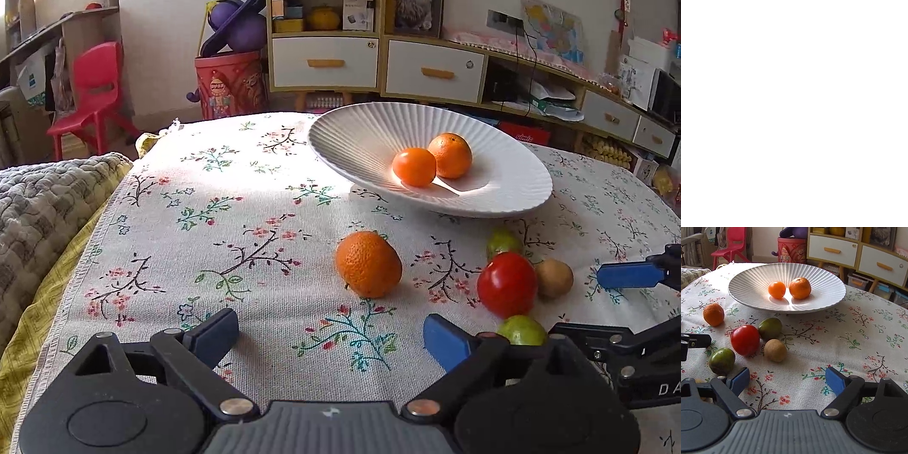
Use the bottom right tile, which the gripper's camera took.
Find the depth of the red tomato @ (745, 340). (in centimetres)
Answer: ~16 cm.
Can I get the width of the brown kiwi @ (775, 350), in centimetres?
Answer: ~3 cm.
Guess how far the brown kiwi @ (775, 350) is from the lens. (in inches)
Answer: ~6 in.
